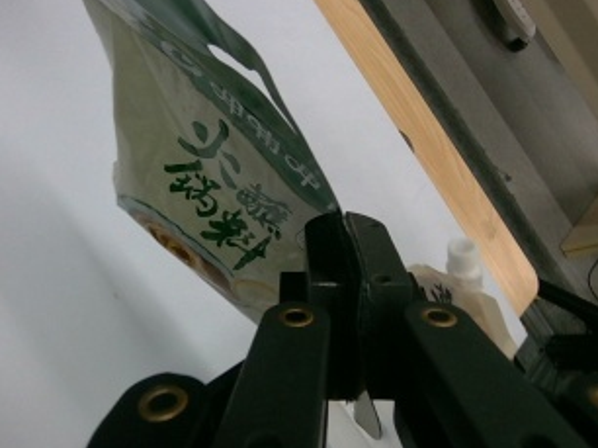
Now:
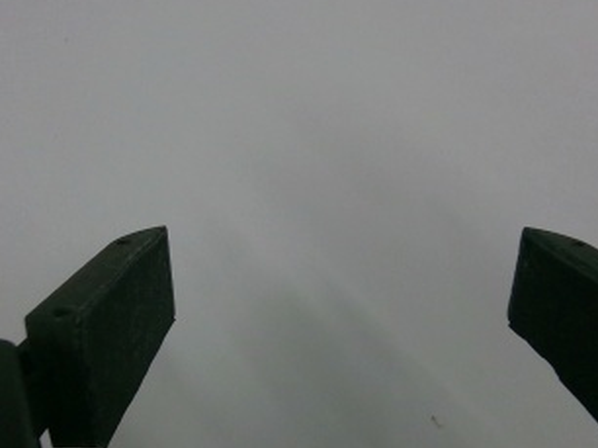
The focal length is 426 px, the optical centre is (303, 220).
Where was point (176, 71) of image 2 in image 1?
[20, 95]
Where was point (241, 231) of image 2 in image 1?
[39, 198]
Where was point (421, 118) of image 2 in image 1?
hidden
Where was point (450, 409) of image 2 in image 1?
[124, 295]
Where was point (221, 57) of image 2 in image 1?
[52, 89]
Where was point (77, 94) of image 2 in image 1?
out of view
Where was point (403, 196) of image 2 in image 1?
hidden
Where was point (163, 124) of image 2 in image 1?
[5, 130]
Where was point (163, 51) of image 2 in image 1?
[13, 79]
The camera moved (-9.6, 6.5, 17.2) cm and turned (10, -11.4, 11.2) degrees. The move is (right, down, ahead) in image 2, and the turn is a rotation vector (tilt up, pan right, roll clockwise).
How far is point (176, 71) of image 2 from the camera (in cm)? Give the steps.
Match in image 1: (20, 95)
Lens distortion: small
Corrected for the turn = (20, 95) rotated by (-10, 11.4, -11.2) degrees = (124, 223)
Disparity in y = 223 − 71 = 152 px
Pixels from centre = 223 − 220 = 3 px
Depth = (focal length × move down − pixels from centre × move ahead) ÷ disparity = (426 × 6.5 − 3 × 17.2) ÷ 152 = (2769 − 51.6) ÷ 152 = 2717.4 ÷ 152 = 17.9 cm
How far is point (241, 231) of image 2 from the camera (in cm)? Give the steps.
Match in image 1: (39, 198)
Lens distortion: small
Corrected for the turn = (39, 198) rotated by (-10, 11.4, -11.2) degrees = (149, 311)
Disparity in x = 149 − 241 = -92 px
Pixels from centre = 149 − 303 = -154 px
Depth = (focal length × move right − pixels from centre × move ahead) ÷ disparity = (426 × (-9.6) − (-154) × 17.2) ÷ (-92) = (-4089.6 − (-2648.8)) ÷ (-92) = -1440.8 ÷ (-92) = 15.7 cm
